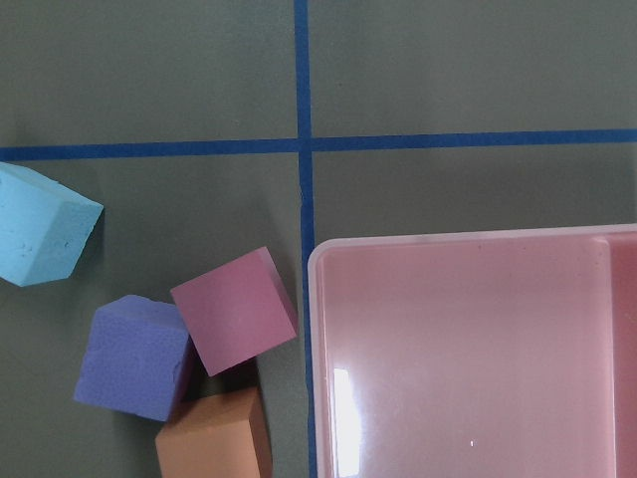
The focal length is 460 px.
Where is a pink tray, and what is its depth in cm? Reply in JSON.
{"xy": [474, 354], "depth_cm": 34.8}
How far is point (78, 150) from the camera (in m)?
0.34
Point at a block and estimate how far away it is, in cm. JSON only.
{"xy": [237, 311], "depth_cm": 28.5}
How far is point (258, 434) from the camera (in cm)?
31.3
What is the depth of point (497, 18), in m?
0.34
